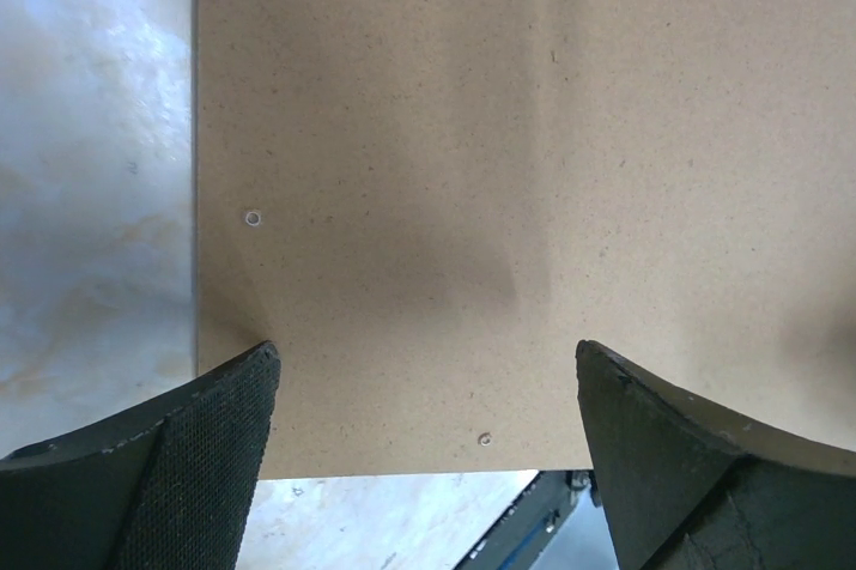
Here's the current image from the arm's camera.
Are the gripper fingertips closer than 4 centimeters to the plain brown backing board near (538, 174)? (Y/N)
N
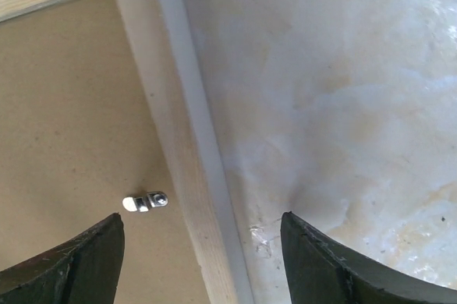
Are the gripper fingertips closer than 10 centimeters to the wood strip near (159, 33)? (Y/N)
Y
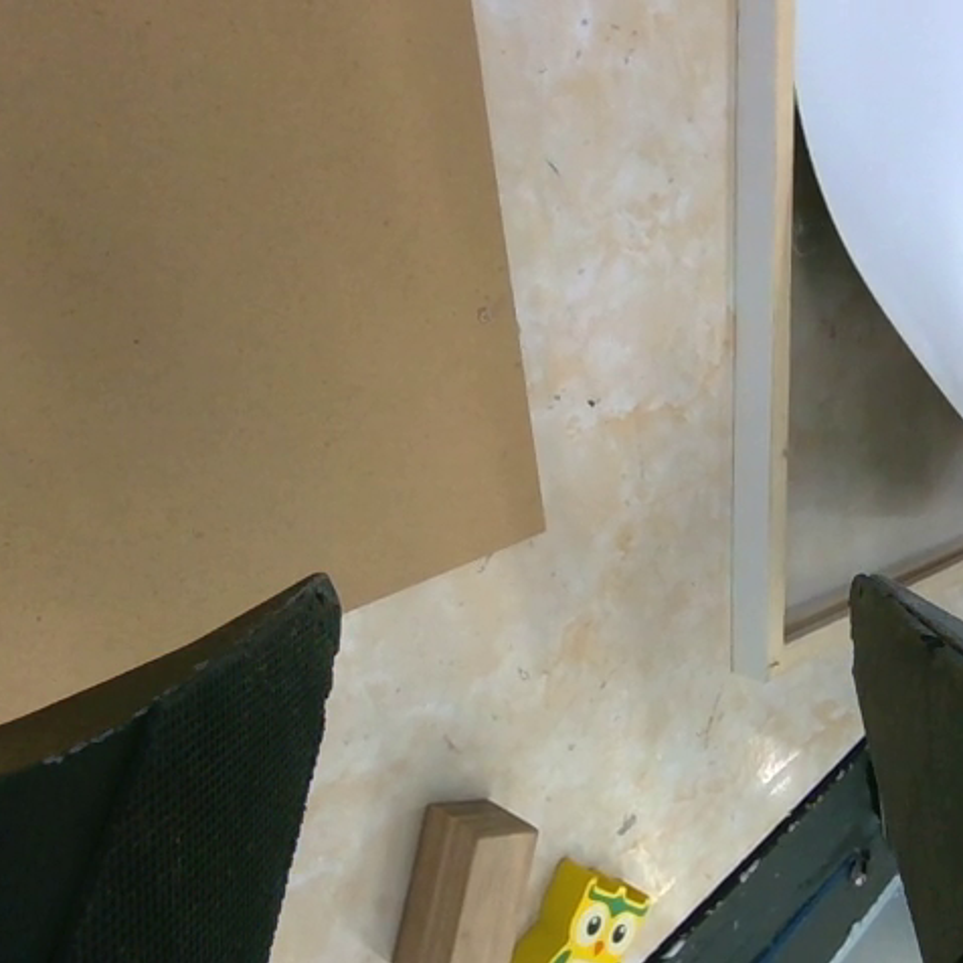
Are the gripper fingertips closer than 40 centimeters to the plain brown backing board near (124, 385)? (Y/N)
Y
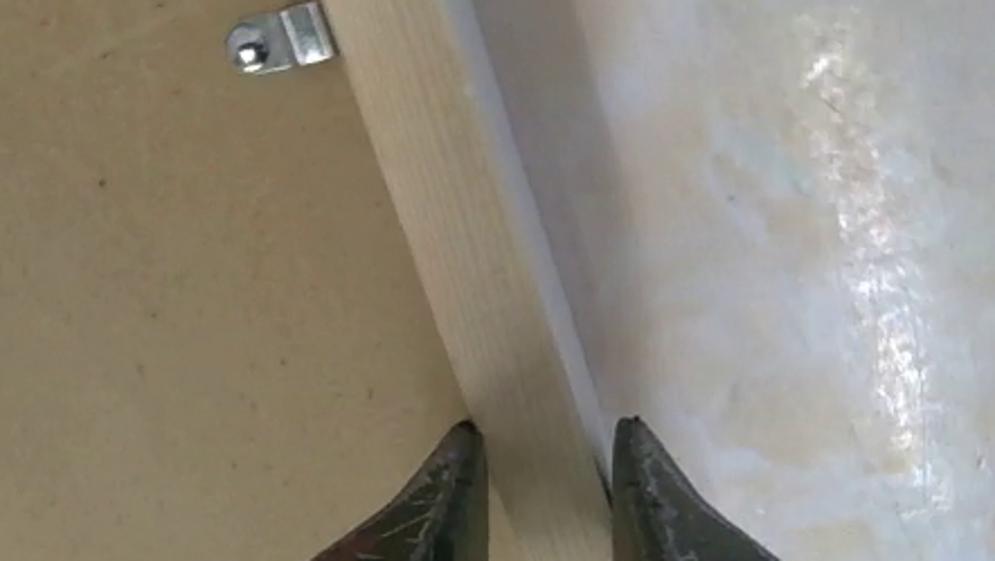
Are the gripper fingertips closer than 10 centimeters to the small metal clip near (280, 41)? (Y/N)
Y
